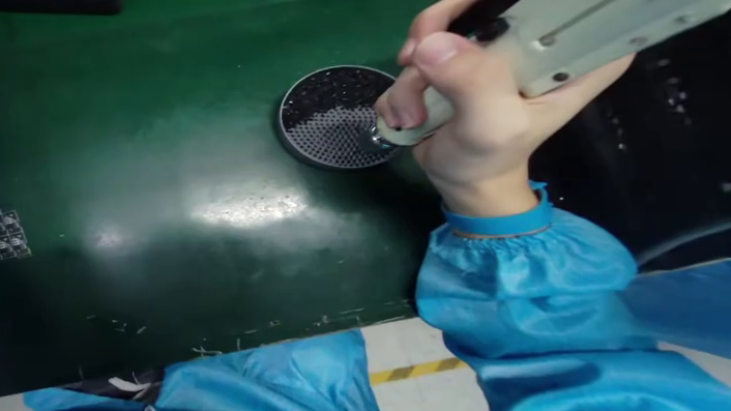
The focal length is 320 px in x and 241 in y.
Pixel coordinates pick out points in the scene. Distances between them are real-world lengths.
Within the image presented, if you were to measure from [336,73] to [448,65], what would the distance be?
168 mm

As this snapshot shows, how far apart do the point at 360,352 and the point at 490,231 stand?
12.21 inches

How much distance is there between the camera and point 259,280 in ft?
0.863

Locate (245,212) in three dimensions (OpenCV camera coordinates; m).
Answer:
(-0.095, 0.006, 0.265)

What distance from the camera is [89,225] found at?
0.207 metres

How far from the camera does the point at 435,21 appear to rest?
0.568 ft

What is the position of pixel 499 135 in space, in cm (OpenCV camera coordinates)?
(5.1, -3.9, 17.9)

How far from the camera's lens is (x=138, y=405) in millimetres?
276

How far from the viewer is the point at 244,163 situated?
271mm

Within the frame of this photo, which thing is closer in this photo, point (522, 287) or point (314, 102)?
point (522, 287)

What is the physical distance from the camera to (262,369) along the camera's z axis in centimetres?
36.4

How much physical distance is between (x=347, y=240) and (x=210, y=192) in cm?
13.1

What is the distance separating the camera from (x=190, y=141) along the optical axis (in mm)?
253

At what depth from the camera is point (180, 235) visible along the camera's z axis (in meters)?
0.238

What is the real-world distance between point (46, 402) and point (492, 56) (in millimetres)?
589

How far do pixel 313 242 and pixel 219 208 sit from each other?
0.089 metres

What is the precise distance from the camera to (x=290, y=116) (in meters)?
0.286

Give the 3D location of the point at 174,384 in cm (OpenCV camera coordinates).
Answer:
(-19.4, 26.4, 30.0)

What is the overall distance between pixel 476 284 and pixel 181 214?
231 mm
